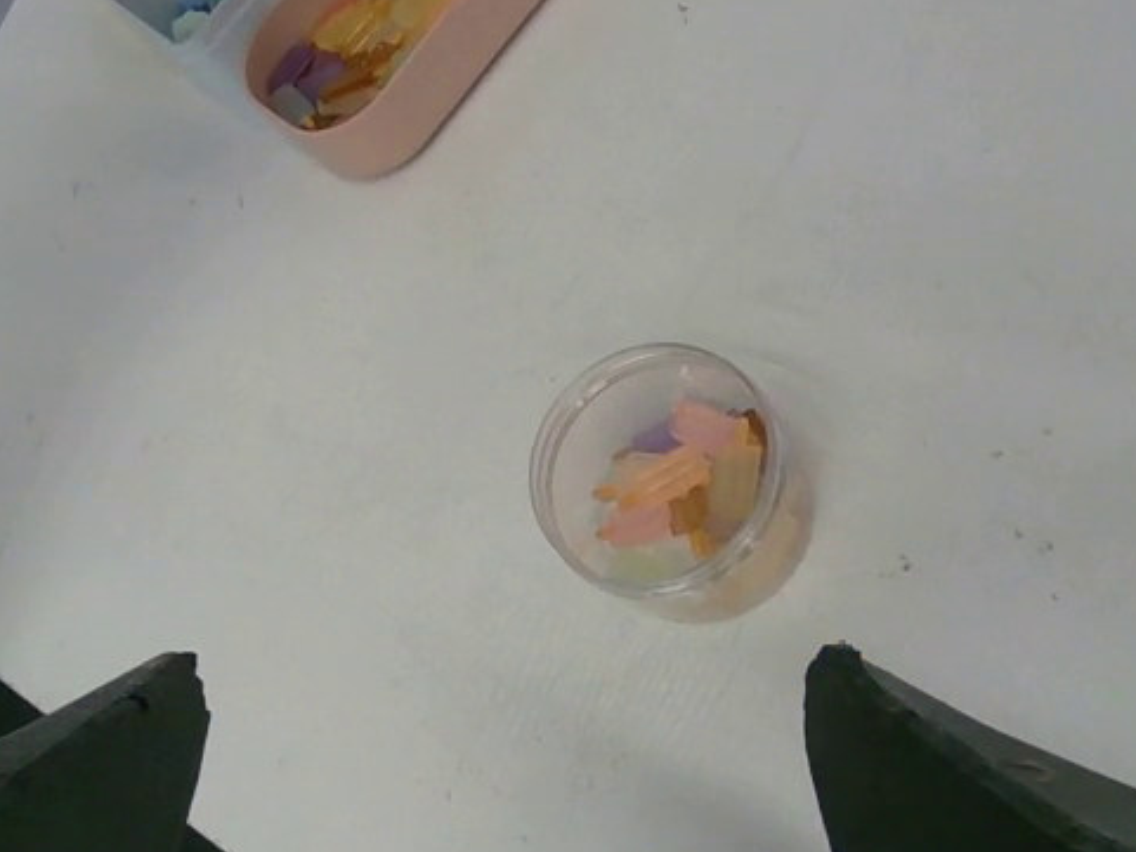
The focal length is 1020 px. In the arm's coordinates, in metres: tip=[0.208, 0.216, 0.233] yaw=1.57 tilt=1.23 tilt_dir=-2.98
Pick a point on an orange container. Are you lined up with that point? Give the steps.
Orange container: at (386, 133)
Where the gripper would land if it went straight down: (783, 785)
Offset right in the picture ≈ -0.146 m
Offset up in the picture ≈ 0.291 m
Picture right, in the arm's axes = (cos(yaw), sin(yaw)) = (cos(1.57), sin(1.57)) = (0.001, 1.000)
Picture up, in the arm's axes = (-sin(yaw), cos(yaw)) = (-1.000, 0.001)
Move = offset right * picture right + offset up * picture up = -0.146 * (0.001, 1.000) + 0.291 * (-1.000, 0.001) = (-0.291, -0.146) m
Target = tip + move = (0.208, 0.216) + (-0.291, -0.146) = (-0.083, 0.070) m
Length of the move = sqrt((-0.291)^2 + (-0.146)^2) = 0.326 m
Lined up (within 0.02 m)? 0.326 >= 0.02, so no
